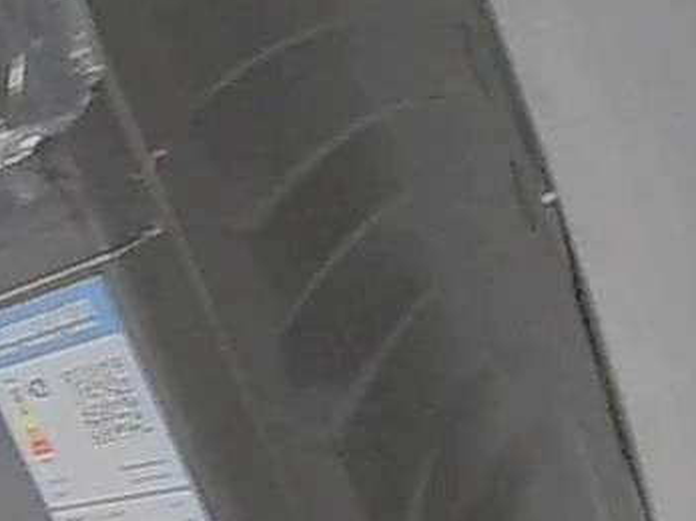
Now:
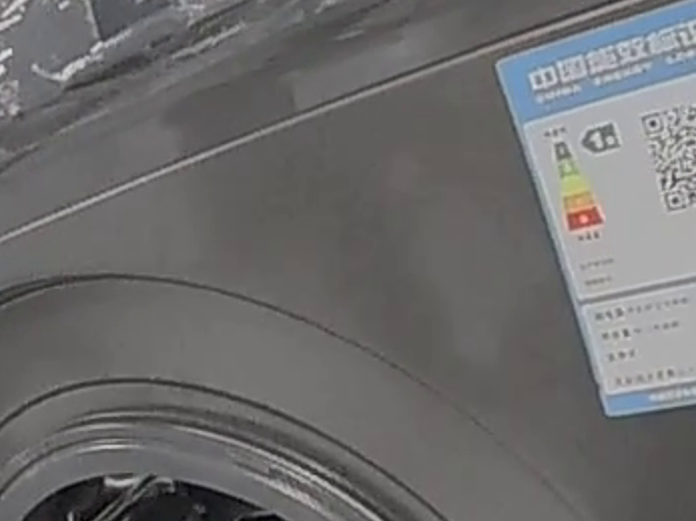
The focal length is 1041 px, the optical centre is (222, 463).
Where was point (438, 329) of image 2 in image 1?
out of view
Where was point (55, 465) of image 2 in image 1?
out of view
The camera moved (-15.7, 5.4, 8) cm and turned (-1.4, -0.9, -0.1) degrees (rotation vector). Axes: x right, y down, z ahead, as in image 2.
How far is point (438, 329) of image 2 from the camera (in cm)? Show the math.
Match in image 1: out of view, so can't triangulate
Estimated depth ≈ 32.2 cm
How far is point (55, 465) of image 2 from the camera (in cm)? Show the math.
Match in image 1: out of view, so can't triangulate
Estimated depth ≈ 46.0 cm
